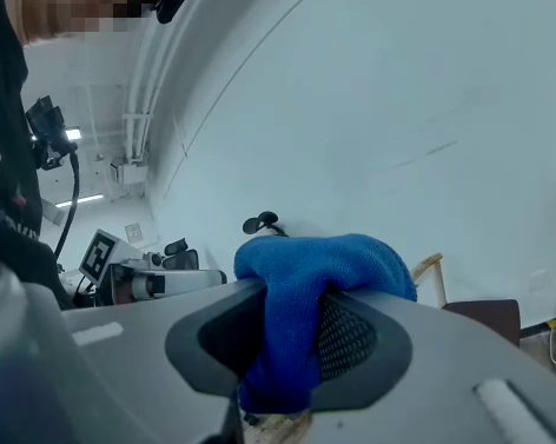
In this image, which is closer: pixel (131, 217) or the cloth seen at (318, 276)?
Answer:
cloth seen at (318, 276)
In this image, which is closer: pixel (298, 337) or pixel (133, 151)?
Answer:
pixel (298, 337)
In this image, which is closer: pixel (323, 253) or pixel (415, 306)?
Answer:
pixel (415, 306)
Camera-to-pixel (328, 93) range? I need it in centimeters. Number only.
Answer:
69.1
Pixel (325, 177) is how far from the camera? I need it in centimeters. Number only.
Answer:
86.4
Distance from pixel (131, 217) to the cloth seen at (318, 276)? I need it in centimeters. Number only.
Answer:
652.4
